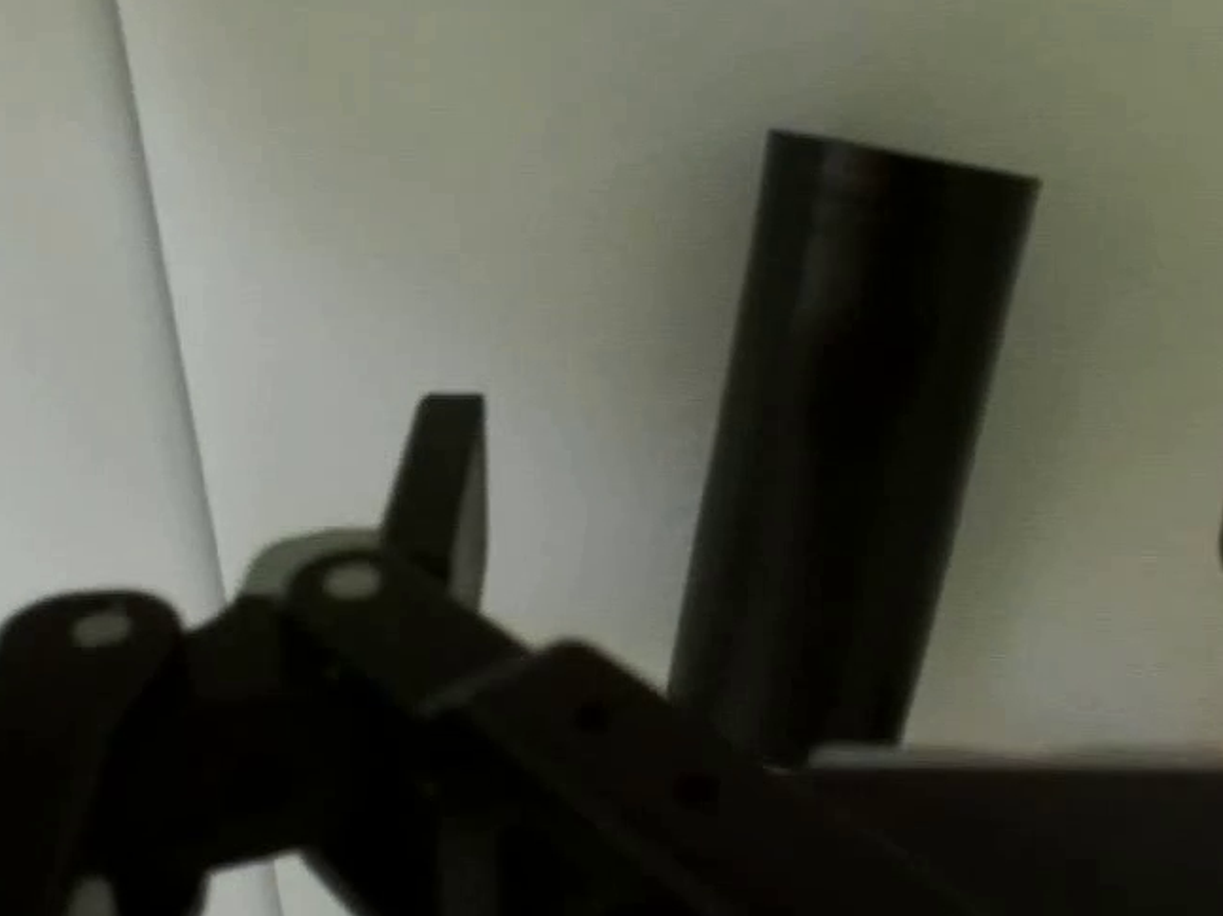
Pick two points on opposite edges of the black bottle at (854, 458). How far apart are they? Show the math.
True size: about 3.9 cm
Edges: (716, 431), (965, 481)
Size in the image = sqrt((965 - 716)^2 + (481 - 431)^2) = 254 px
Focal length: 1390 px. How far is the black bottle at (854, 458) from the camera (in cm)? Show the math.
Depth = focal length * true size / size in the image = 1390 * 3.9 / 254 = 21.3 cm
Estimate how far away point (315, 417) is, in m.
0.234
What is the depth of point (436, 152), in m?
0.231
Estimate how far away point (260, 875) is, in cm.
24.5
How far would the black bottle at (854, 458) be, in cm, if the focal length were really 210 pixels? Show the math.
Depth = focal length * true size / size in the image = 210 * 3.9 / 254 = 3.2 cm
